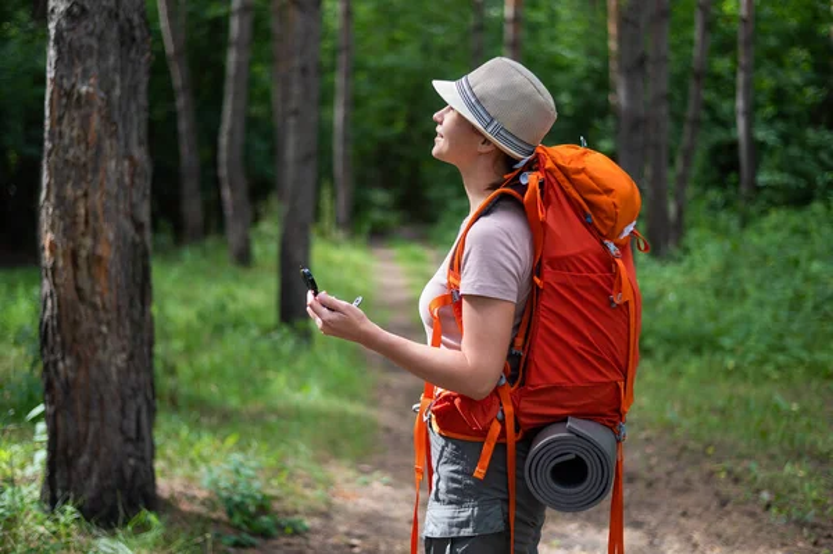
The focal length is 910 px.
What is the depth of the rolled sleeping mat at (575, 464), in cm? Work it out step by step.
Edge pixels: (570, 417), (570, 512)
Physical size ~ 25.5 cm
Apparent size = 512 - 417 = 95 px
Distance = focal length * physical size / apparent size = 910 * 25.5 / 95 = 244.3 cm
